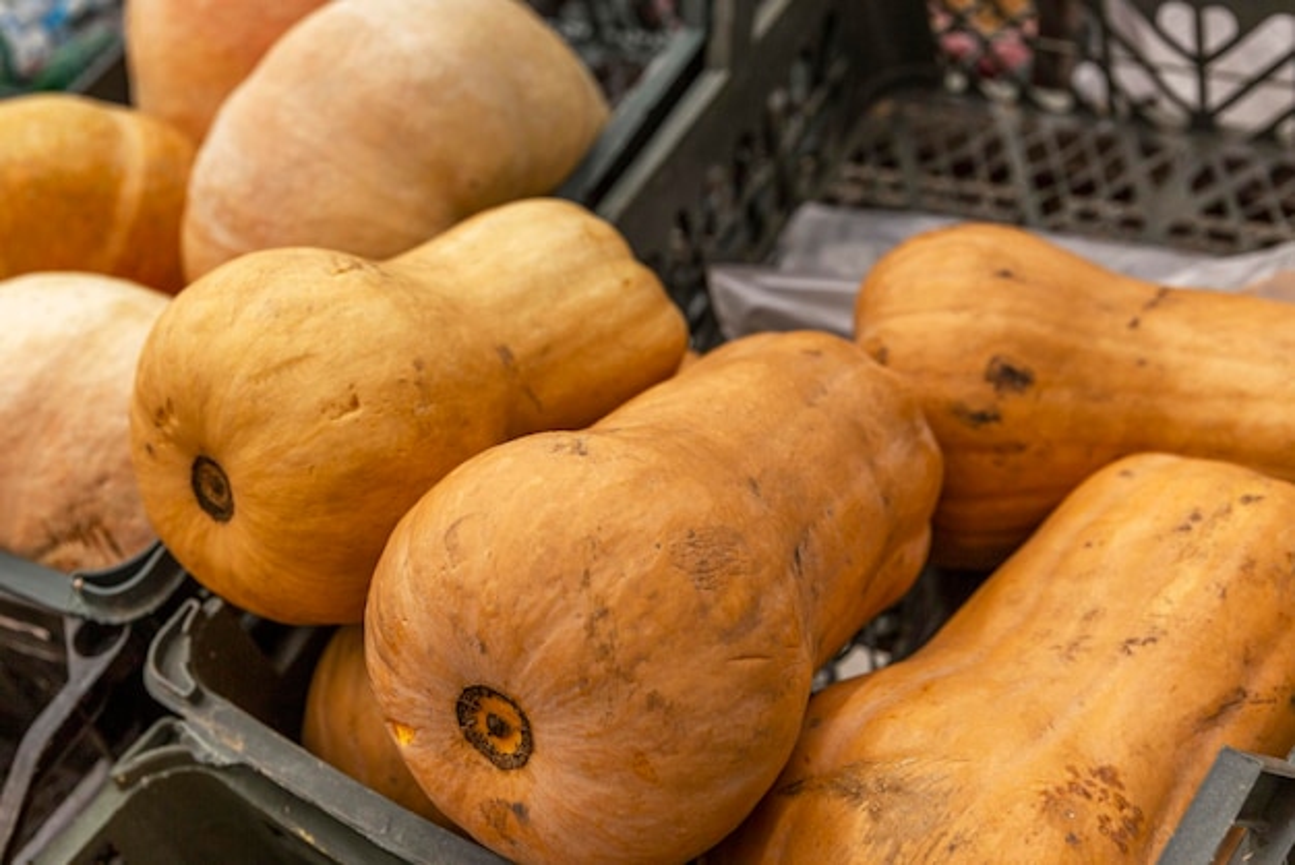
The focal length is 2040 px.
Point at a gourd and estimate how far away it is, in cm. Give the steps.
Pixel: (375, 390)
Edge pixels: (147, 501), (640, 265)
Size in the image = √((640 - 147)² + (501 - 265)²) = 547 px
Actual size ≈ 21.0 cm
Depth = focal length × actual size / size in the image = 2040 × 21.0 / 547 = 78.3 cm
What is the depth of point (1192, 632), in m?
0.778
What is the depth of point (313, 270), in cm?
78.8
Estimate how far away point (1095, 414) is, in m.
0.899
